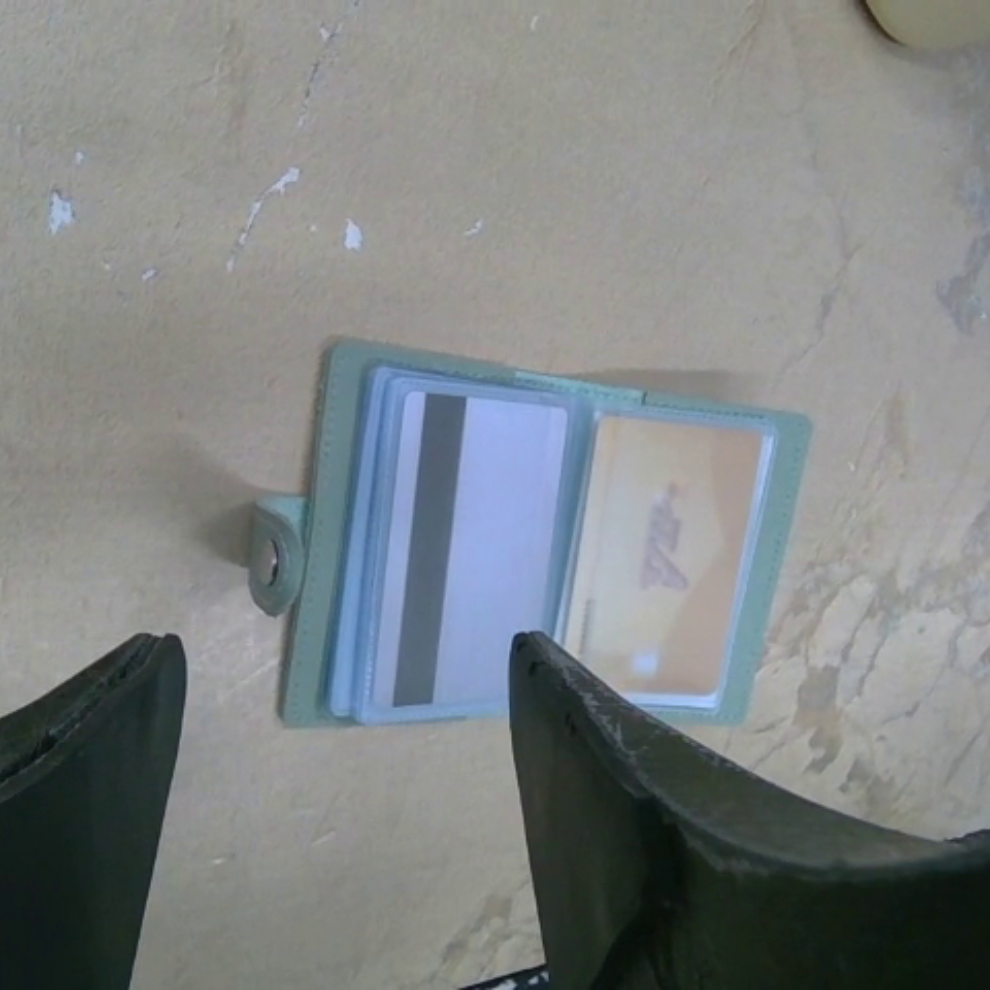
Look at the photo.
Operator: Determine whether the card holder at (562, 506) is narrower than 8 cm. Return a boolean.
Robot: false
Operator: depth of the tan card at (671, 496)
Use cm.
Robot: About 26.7 cm from the camera.
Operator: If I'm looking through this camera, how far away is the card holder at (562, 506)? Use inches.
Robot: It's roughly 10.1 in from the lens.
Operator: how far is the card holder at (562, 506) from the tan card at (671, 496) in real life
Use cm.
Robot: Estimated: 3.6 cm.
